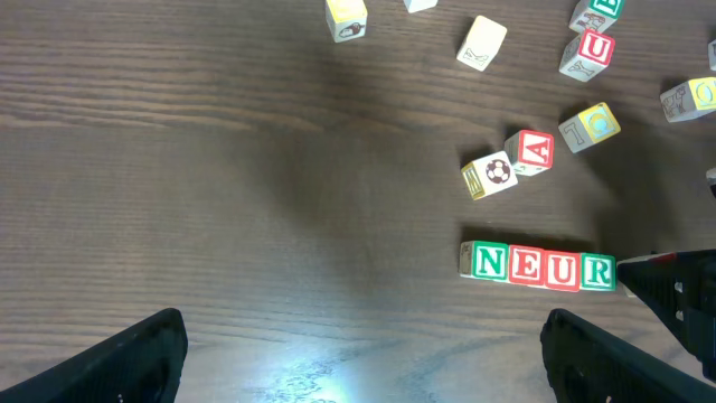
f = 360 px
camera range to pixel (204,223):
12 in
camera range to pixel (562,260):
11 in
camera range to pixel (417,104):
13 in
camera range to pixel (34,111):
12 in
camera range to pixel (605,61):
13 in
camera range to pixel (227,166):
12 in
